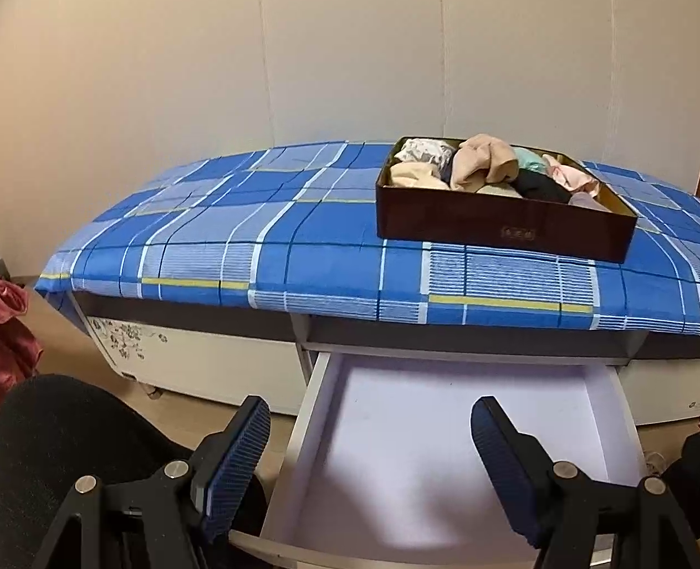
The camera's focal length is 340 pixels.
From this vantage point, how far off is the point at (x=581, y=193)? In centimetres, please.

roughly 31.9cm

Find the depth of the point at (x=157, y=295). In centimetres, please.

roughly 37.7cm

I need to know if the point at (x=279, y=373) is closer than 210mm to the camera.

no

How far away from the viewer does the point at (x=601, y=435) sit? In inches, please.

roughly 13.8in

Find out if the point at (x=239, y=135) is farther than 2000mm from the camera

no

